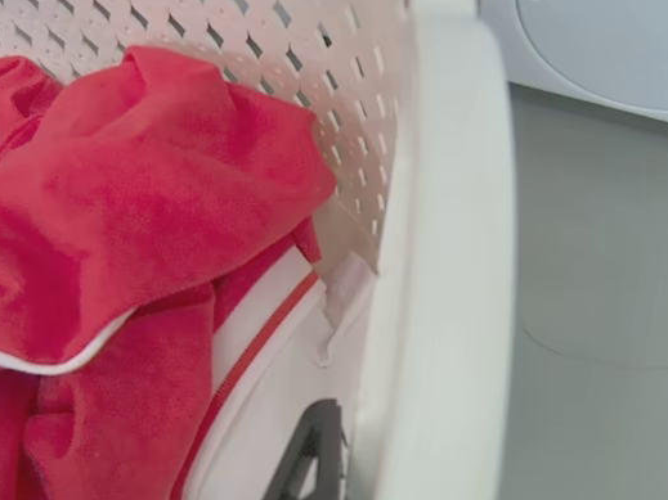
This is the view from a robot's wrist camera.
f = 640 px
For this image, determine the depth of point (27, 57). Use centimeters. 22 centimeters.
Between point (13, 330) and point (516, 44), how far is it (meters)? 0.20 meters.
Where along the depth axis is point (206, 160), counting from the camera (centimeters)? 16 centimeters.
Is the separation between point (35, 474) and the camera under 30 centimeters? Yes.
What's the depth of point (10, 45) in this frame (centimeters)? 22 centimeters.
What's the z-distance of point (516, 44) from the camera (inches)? 10 inches.
